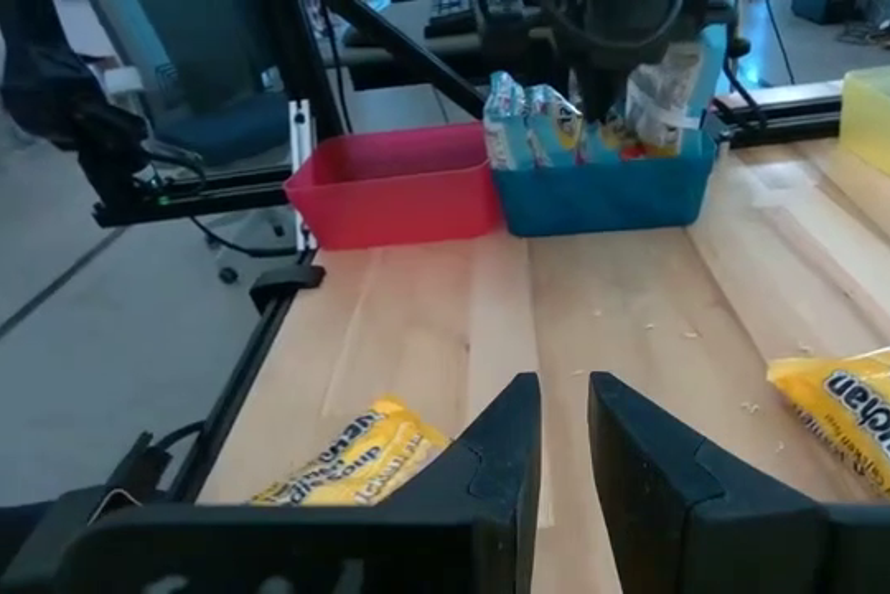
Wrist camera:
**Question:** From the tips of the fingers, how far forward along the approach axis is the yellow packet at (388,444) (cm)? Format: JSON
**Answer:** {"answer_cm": 12.8}

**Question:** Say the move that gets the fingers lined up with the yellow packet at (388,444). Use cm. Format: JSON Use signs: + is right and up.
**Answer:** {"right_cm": -7.6, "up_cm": -10.4}

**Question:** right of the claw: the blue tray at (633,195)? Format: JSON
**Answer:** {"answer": true}

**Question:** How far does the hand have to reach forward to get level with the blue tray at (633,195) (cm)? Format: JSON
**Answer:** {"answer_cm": 35.7}

